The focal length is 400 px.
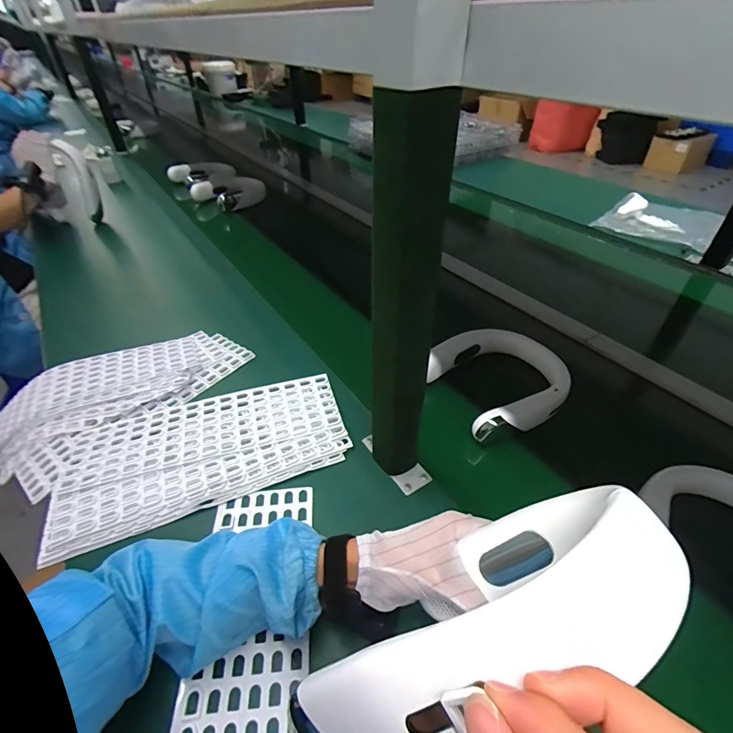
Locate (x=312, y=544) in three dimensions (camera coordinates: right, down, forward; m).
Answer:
(-0.047, 0.154, 0.342)

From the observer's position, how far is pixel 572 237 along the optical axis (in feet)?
3.451

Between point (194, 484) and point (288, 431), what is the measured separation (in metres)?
0.126

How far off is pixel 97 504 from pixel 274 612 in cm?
28.4

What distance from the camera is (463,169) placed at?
137.7cm

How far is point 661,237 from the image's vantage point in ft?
3.144

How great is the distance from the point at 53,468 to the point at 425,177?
1.866ft

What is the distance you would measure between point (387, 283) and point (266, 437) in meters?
0.282

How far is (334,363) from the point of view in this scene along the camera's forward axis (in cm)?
162.2

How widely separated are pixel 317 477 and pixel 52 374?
479 mm

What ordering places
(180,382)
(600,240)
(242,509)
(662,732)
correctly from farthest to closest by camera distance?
1. (600,240)
2. (180,382)
3. (242,509)
4. (662,732)

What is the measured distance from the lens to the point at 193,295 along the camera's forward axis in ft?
4.563

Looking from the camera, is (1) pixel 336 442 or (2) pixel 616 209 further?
(2) pixel 616 209

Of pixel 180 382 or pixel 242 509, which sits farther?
pixel 180 382

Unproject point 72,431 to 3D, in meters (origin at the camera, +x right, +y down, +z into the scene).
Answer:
(-0.409, 0.090, 0.549)

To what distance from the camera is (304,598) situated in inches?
12.70

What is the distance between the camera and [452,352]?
624 mm

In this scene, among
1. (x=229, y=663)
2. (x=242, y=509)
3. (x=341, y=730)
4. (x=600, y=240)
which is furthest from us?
(x=600, y=240)

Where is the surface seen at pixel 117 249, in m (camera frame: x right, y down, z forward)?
(-0.751, -0.352, 1.194)

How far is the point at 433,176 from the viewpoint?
0.278 m

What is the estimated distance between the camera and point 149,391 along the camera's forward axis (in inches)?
23.18

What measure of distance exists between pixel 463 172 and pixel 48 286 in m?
1.438
